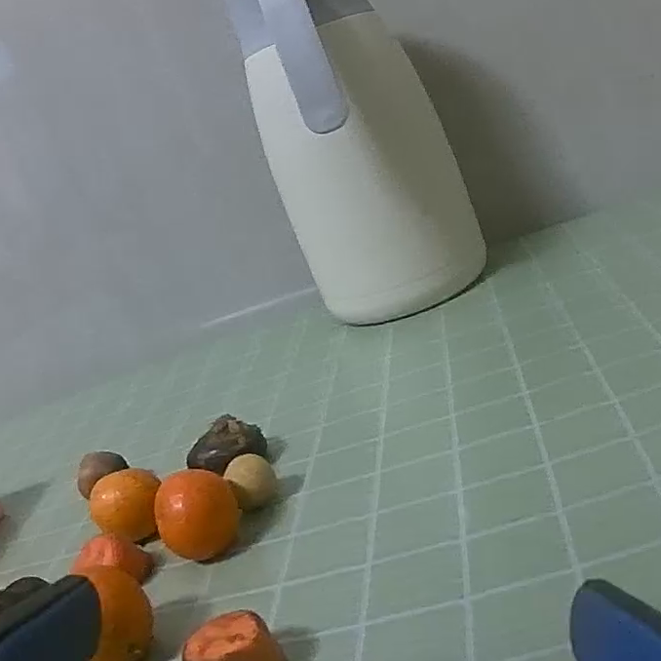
the big orange seen at x=196, y=505 breadth - 1.4 inches.
distance from camera to the white thermos jug seen at x=364, y=166 - 17.8 inches.
farther item, the carrot stub seen at x=234, y=659 vs the big orange seen at x=196, y=505 - The big orange.
